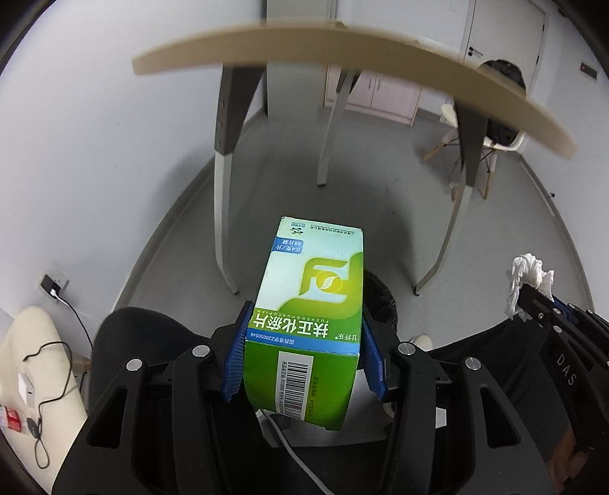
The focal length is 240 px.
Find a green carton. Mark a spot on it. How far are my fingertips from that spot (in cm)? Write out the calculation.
Where the fingertips would meet: at (301, 311), depth ≈ 13.1 cm
Green carton: at (305, 323), depth ≈ 9.1 cm
Forward = object depth − fingertip depth = 9.1 − 13.1 = -4.0 cm
Right of the fingertips ≈ 0.2 cm
Down from the fingertips ≈ -0.5 cm
Total distance = √(forward² + right² + down²) = √((-4.0)² + 0.2² + (-0.5)²) = 4.0 cm
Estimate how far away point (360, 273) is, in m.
0.107
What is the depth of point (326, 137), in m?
0.867
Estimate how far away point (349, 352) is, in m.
0.083
